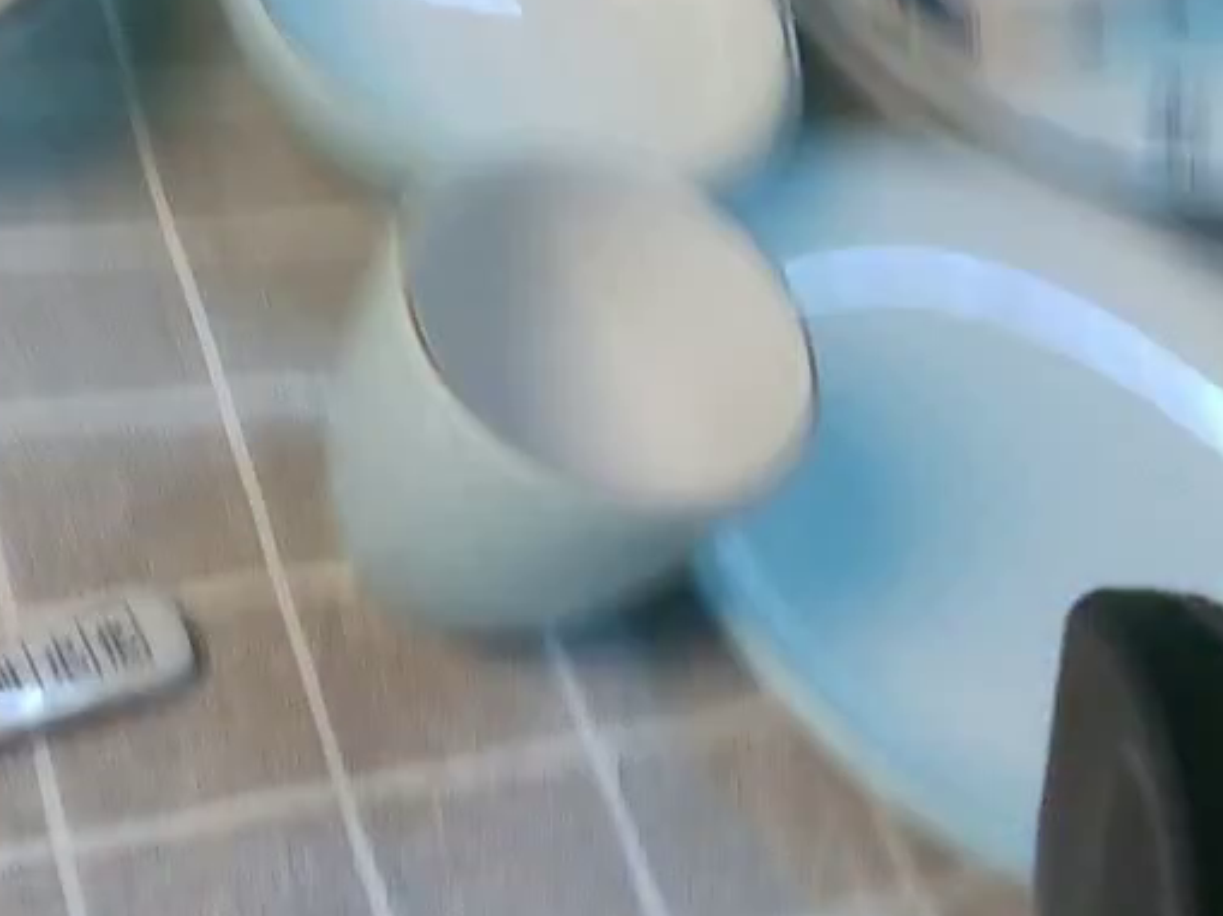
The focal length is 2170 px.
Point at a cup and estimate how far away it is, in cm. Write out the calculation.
Location: (573, 381)
Endpoints: (570, 164), (570, 621)
Size in the image = 621 - 164 = 457 px
True size ≈ 7.9 cm
Depth = focal length * true size / size in the image = 2170 * 7.9 / 457 = 37.5 cm
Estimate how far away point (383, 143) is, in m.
0.45
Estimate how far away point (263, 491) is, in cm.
38.6
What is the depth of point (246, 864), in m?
0.34
